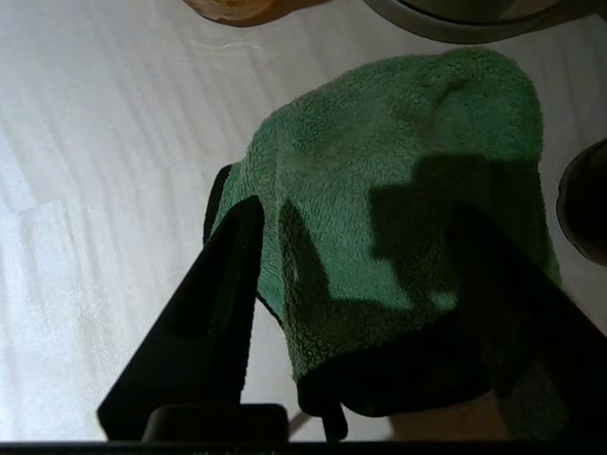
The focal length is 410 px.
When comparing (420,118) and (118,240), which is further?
(118,240)

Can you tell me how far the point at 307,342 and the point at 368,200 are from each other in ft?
0.135

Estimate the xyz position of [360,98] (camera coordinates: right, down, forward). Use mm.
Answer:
(17, -39, 121)

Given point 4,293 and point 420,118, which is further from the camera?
point 4,293

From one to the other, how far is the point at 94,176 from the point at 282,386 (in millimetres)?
140

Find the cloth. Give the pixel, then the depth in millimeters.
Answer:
[386,164], 117 millimeters

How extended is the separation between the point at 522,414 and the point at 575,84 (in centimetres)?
19.4

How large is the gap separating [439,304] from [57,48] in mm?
218

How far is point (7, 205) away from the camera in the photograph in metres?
0.207

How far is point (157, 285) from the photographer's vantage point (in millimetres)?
204

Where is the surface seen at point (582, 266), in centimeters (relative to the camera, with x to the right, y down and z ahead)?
(13.9, 2.0, 19.4)

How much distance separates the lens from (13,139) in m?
0.208

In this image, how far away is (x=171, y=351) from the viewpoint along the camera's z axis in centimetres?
6.2

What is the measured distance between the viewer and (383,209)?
0.108 m

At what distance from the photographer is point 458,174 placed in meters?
0.122

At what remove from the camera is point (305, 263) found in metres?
0.110

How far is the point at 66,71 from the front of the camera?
20.8 centimetres
